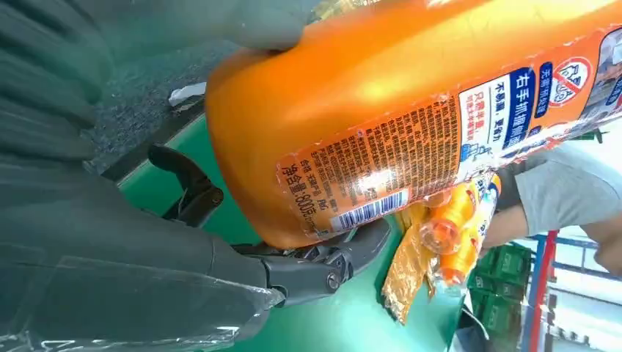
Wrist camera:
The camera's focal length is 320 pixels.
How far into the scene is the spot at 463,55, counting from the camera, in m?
It's 0.11 metres away.
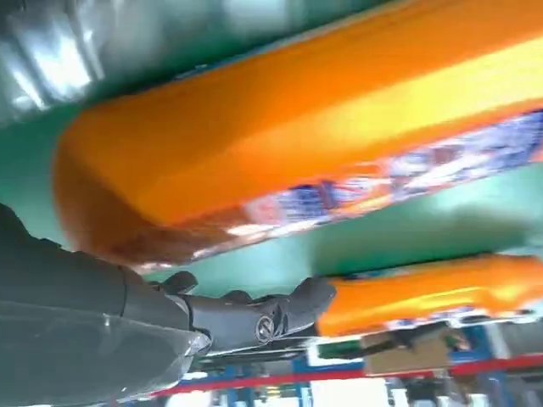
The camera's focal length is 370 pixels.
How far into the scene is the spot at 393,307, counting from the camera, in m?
It's 0.42 metres away.
